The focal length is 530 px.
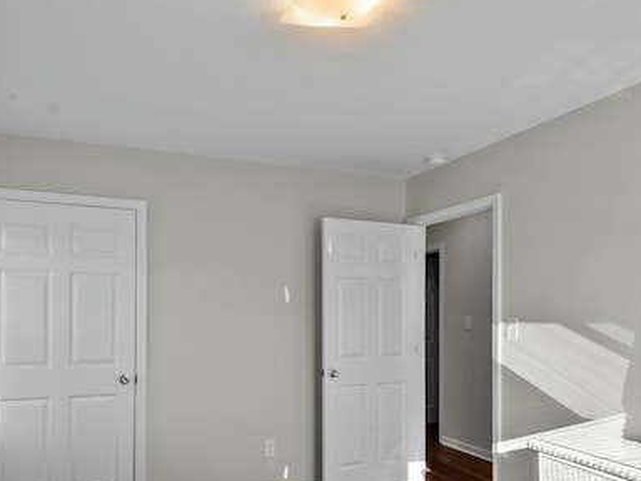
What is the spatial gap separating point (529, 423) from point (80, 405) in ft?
8.66

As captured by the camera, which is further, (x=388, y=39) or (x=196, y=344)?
(x=196, y=344)

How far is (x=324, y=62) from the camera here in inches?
92.2

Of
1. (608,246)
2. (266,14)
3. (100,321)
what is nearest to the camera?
(266,14)

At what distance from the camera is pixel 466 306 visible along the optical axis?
5.13 m

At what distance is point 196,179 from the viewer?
3.56 m

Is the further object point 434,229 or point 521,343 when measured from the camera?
point 434,229

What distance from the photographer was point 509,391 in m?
3.14

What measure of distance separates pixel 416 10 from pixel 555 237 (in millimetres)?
1591

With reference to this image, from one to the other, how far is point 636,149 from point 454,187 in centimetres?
126

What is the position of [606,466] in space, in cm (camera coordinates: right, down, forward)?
(115, 92, 218)

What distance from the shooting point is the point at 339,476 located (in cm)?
364

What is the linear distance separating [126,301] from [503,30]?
252cm

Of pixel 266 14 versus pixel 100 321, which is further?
pixel 100 321

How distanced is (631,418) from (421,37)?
194 cm

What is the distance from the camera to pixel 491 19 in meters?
2.03

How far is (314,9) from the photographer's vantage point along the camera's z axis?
1845 millimetres

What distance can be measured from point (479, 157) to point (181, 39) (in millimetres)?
2137

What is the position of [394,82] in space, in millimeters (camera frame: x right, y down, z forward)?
(330, -716, 2547)

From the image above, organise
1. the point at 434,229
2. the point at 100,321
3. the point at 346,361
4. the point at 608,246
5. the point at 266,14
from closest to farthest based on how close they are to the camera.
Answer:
the point at 266,14
the point at 608,246
the point at 100,321
the point at 346,361
the point at 434,229

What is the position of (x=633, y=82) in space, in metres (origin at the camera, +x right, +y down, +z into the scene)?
(1.41, -0.71, 2.62)

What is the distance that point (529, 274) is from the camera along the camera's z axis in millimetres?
3107

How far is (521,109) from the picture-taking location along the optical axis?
9.52 ft
